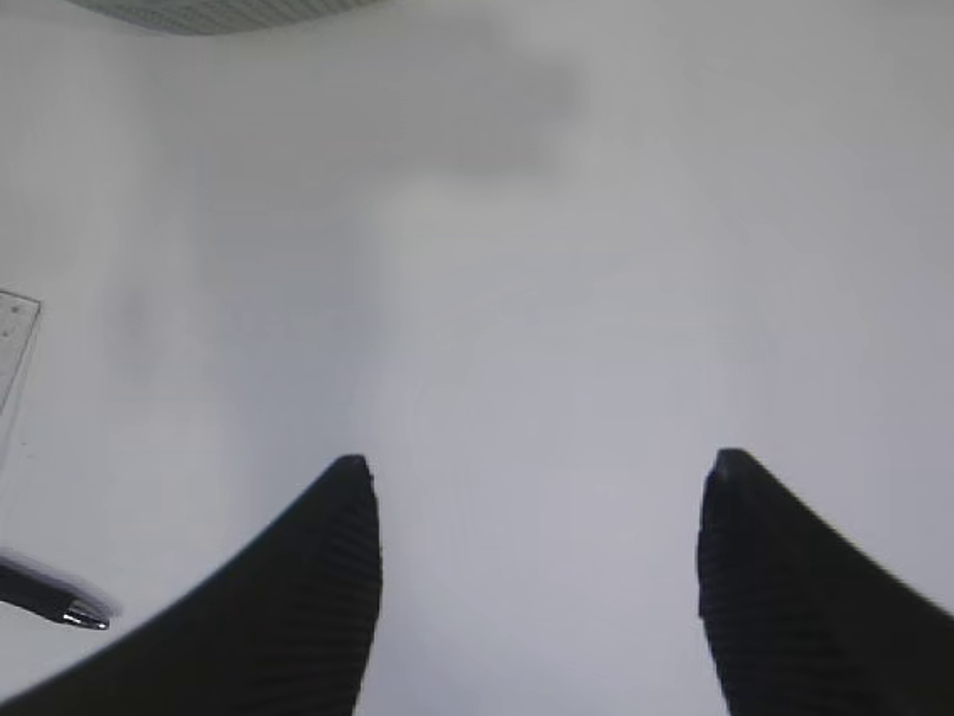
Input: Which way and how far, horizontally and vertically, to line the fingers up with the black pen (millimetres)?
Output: Approximately 198 millimetres to the left and 166 millimetres down.
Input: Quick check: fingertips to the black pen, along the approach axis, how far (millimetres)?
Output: Around 157 millimetres forward.
